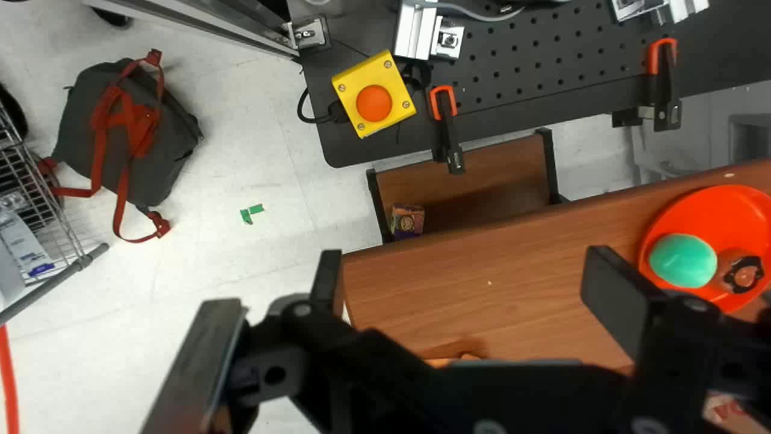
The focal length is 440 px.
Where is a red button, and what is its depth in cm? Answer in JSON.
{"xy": [373, 94], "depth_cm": 51.1}
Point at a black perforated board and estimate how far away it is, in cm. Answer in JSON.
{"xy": [530, 53], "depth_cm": 52.4}
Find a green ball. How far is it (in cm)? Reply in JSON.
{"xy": [683, 260], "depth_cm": 53.0}
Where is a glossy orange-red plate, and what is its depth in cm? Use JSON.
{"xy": [719, 208], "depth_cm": 55.6}
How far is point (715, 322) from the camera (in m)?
0.109
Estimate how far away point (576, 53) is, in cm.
52.6
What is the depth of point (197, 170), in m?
1.218
